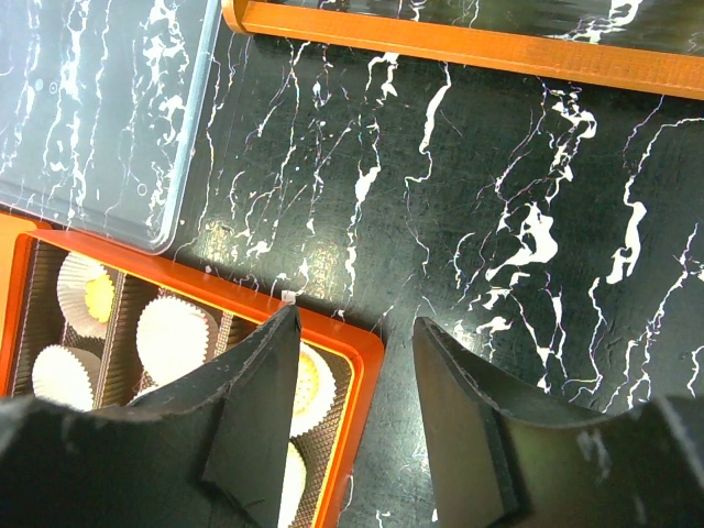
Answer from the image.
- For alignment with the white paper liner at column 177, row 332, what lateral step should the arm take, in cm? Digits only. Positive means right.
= -13.8
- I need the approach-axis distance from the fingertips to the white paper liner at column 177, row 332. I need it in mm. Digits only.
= 98
